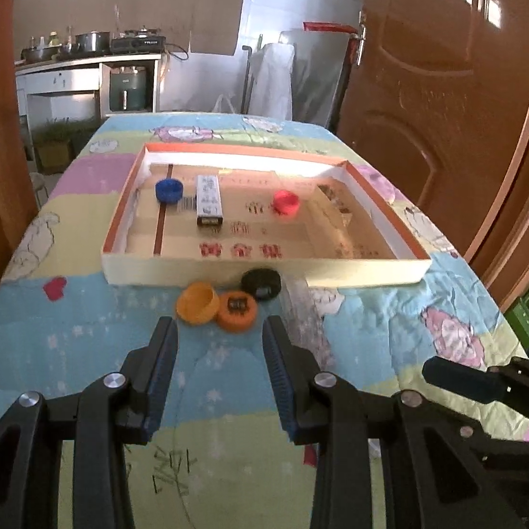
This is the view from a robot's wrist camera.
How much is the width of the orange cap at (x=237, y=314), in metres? 0.027 metres.
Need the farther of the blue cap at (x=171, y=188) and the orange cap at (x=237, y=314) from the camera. The blue cap.
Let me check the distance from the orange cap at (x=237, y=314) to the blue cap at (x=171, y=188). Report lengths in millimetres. 165 millimetres.
